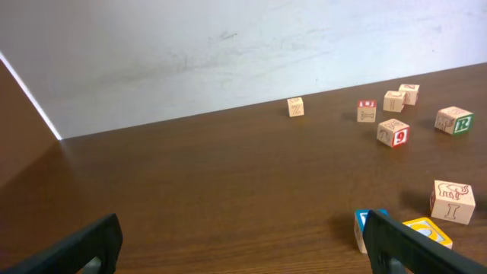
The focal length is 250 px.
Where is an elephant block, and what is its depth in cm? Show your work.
Position in the image: (452, 200)
Edges: (448, 220), (456, 182)
Size in pixels = √((456 − 448)² + (220 − 182)²) = 39 px
Physical size ≈ 4.0 cm
Depth = focal length × physical size ÷ size in pixels = 250 × 4.0 ÷ 39 = 25.6 cm
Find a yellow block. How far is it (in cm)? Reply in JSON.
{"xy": [421, 224], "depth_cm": 22.8}
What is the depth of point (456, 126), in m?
0.37
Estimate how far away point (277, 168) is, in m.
0.39
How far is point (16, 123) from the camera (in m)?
0.58
